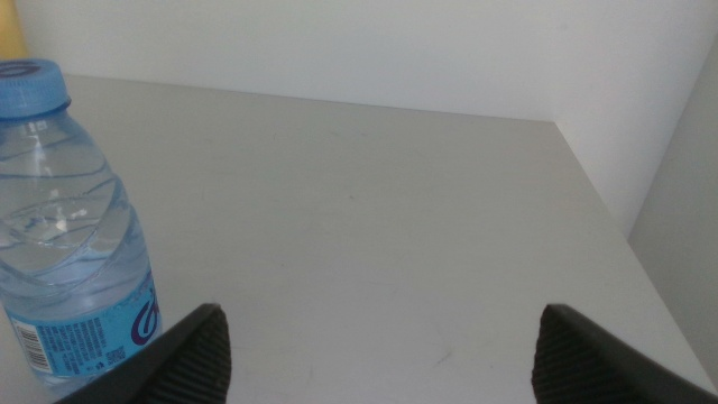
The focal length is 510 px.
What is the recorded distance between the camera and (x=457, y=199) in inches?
17.95

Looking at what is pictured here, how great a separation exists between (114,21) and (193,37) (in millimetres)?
91

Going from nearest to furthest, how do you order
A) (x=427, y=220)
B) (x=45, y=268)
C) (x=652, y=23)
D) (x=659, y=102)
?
(x=45, y=268)
(x=427, y=220)
(x=652, y=23)
(x=659, y=102)

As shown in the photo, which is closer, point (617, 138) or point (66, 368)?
point (66, 368)

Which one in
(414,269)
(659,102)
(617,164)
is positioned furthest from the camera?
(617,164)

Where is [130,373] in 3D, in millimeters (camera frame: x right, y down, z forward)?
(-37, 28, 85)

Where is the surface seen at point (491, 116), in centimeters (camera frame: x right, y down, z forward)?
(17.4, -11.0, 62.9)

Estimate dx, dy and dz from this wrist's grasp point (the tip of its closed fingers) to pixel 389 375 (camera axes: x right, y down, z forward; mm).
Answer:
(14, 63, 163)

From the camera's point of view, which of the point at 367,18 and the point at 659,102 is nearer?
the point at 367,18

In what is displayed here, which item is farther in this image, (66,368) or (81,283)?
(66,368)

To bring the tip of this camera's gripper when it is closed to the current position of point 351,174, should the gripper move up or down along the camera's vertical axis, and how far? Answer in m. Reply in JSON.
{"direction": "up", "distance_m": 0.061}

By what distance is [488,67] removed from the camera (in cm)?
59.3

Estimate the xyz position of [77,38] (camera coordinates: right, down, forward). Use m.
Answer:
(-0.322, -0.195, 0.600)

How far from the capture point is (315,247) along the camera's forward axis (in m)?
0.378

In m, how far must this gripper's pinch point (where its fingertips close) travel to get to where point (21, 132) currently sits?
0.148

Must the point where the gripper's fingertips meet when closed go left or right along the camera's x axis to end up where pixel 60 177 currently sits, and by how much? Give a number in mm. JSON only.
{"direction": "left", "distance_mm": 118}

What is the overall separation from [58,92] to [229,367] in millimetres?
126

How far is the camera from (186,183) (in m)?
0.441

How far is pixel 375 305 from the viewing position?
0.330 meters

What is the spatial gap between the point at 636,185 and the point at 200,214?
56.2 centimetres

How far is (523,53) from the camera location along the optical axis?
0.582 meters

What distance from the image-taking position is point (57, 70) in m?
0.182

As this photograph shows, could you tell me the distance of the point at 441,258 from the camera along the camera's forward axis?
1.241ft

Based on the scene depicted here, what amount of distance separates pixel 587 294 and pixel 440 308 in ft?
0.359

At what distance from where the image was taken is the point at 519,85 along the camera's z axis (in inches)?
23.77

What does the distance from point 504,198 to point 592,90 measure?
23.9 centimetres

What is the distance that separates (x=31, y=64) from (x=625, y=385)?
0.208 m
